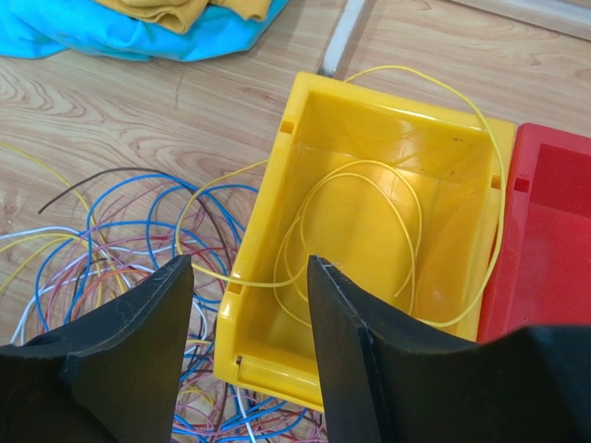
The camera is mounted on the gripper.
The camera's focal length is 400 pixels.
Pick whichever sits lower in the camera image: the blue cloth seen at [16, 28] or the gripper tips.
In the camera image, the gripper tips appear lower than the blue cloth seen at [16, 28].
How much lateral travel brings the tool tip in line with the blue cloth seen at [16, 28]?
190 mm to the left, more or less.
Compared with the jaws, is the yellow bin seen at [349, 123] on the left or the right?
That's right.
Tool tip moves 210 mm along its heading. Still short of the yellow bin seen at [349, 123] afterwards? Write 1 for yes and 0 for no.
0
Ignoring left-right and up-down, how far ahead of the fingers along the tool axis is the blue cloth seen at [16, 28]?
Something like 240 mm.
